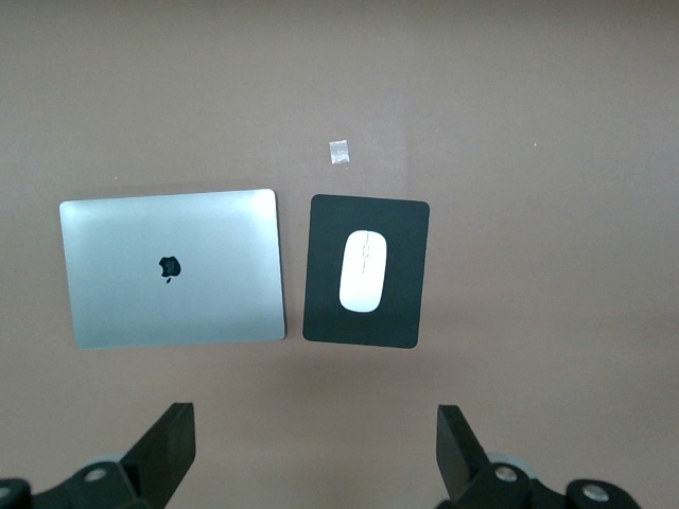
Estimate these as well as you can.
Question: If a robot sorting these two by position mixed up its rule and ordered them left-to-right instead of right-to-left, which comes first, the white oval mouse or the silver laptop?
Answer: the silver laptop

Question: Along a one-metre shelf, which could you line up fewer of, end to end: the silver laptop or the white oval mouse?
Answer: the silver laptop

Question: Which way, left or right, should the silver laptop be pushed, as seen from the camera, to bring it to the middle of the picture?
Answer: right

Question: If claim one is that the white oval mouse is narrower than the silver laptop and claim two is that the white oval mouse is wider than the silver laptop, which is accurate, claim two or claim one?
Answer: claim one

